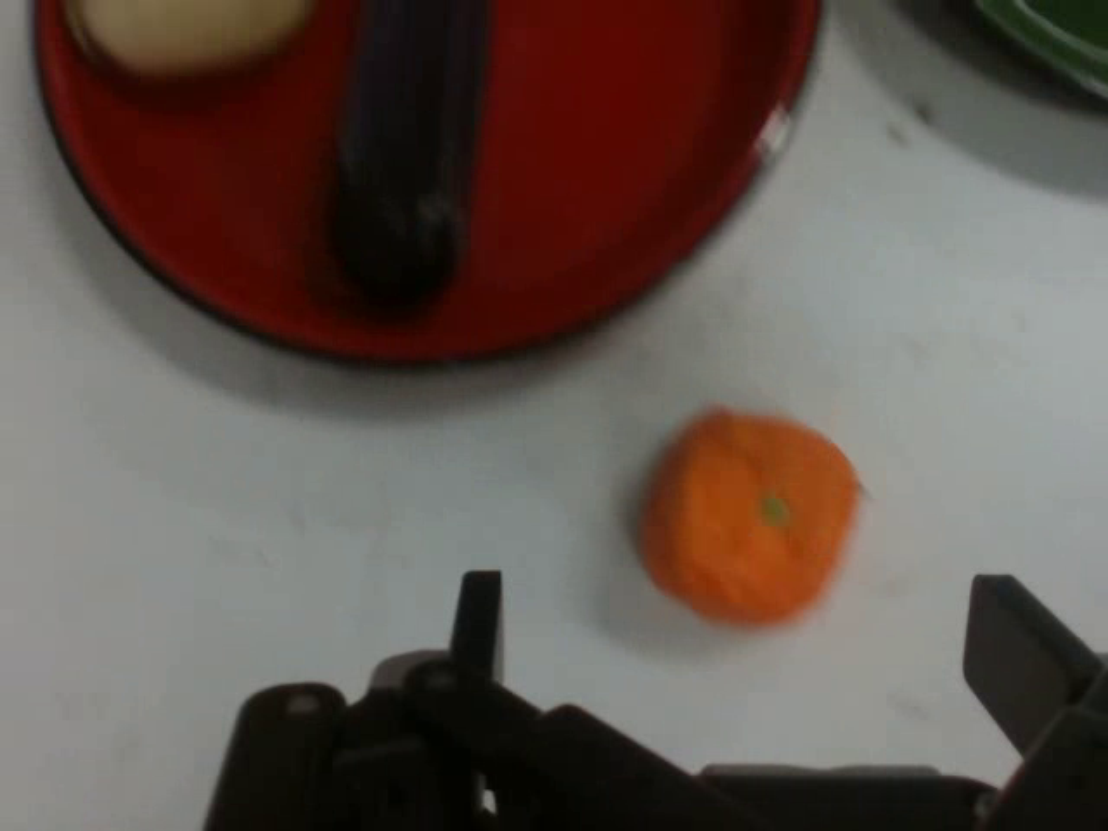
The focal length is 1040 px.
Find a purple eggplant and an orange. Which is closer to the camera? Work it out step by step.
Purple eggplant: pixel (409, 149), depth ≈ 30.6 cm
Orange: pixel (750, 515), depth ≈ 27.2 cm
Depths: 27.2 < 30.6
Closer to the camera: orange
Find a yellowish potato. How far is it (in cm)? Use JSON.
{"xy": [173, 26], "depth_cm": 31.6}
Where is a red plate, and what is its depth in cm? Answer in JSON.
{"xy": [606, 191], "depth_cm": 33.5}
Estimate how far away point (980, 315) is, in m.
0.33
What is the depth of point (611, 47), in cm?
34.4
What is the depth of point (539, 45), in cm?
34.5
